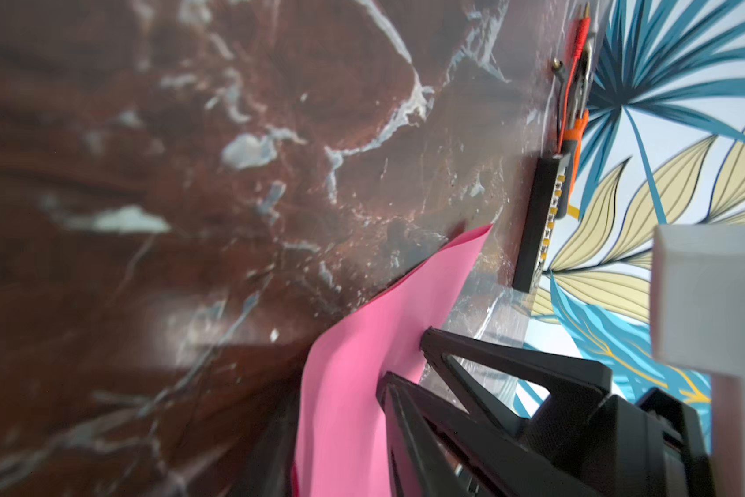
sideways move to the pink sheet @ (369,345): Right 1.1 cm
the pink sheet ahead of fingertips along the tool axis: 2.8 cm
